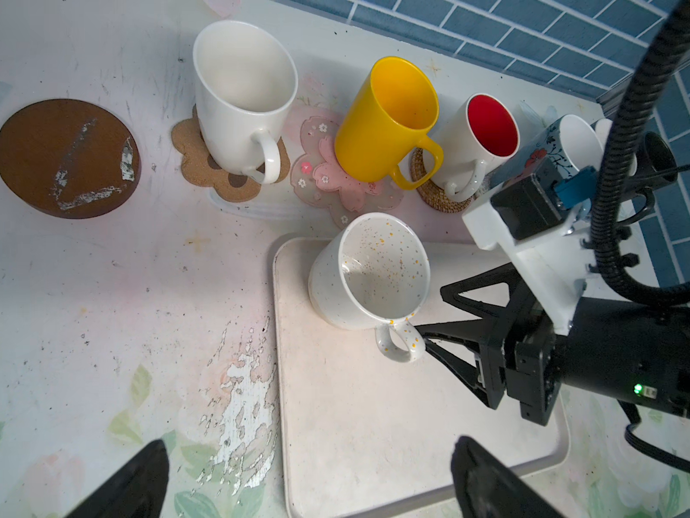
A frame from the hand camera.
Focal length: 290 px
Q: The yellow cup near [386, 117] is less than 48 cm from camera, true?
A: yes
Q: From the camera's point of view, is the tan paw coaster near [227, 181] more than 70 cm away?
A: no
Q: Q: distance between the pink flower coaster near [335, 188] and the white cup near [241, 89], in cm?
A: It's about 14.2 cm.
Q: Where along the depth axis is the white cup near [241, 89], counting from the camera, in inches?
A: It's roughly 11.1 in from the lens.
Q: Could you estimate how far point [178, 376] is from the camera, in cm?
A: Approximately 24.0 cm.
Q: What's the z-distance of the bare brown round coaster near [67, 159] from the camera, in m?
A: Estimated at 0.238 m.
